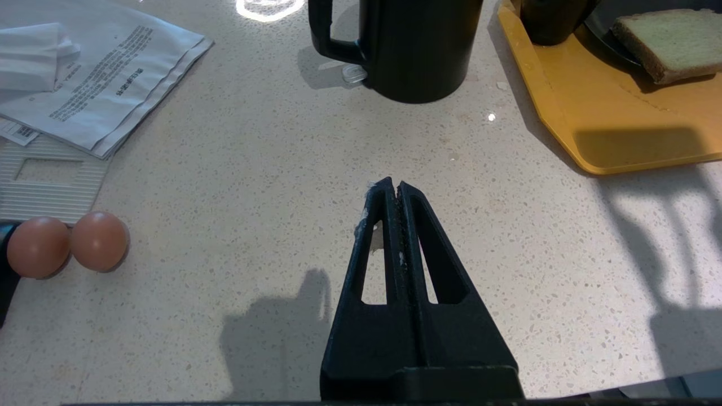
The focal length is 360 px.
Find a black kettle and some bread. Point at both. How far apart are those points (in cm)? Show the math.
Black kettle: at (409, 48), depth ≈ 36.8 cm
Bread: at (670, 37), depth ≈ 43.1 cm
Difference in the image plane ≈ 32.4 cm
Depth difference = 43.1 - 36.8 = 6.3 cm
Straight-line distance = sqrt(difference in the image plane^2 + depth difference^2) = sqrt(32.4^2 + 6.3^2) = 33.0 cm
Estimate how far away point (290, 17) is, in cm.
50.8
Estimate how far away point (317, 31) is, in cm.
35.2
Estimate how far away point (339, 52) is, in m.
0.389
